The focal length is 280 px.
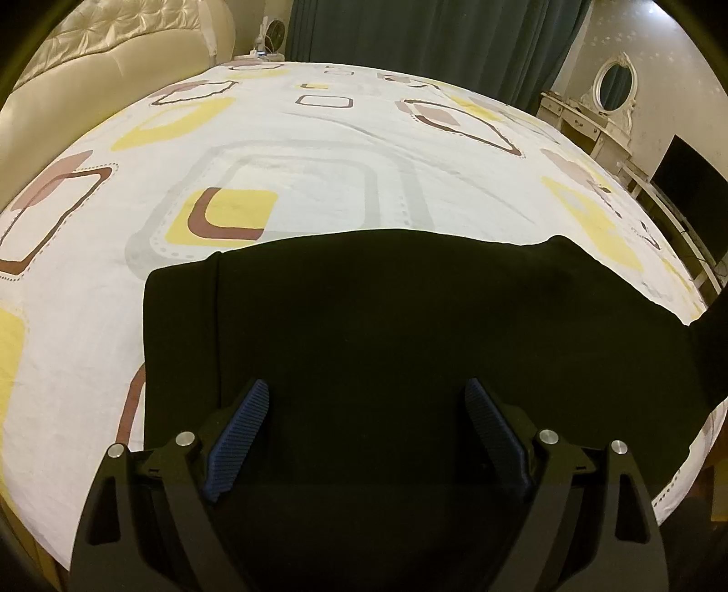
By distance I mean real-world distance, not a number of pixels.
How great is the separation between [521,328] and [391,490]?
106 millimetres

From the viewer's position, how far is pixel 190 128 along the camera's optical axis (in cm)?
29.3

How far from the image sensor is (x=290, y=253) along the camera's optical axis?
133 mm

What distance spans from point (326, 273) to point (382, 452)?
8.3cm

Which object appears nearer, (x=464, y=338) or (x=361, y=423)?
(x=361, y=423)

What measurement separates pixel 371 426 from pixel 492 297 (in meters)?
0.09

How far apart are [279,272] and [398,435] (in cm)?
8.9

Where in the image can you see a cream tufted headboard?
[91,82]

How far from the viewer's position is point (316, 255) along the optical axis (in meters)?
0.13

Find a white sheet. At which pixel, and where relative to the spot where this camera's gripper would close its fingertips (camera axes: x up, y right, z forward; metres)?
(318,150), offset (0.201, -0.052, 0.133)

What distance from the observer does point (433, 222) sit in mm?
212

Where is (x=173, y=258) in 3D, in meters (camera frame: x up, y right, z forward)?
(0.030, -0.128, 0.149)

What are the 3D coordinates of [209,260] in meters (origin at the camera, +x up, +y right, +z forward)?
(0.023, -0.082, 0.127)

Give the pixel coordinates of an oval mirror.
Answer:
(614, 86)

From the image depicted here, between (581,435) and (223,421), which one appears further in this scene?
(581,435)

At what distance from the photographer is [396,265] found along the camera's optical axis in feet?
0.46

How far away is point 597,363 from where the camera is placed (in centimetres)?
13.0

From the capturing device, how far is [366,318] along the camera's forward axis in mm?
121

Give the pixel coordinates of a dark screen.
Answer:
(686, 181)

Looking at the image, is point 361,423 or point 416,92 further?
point 416,92

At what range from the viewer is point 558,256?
0.620 ft
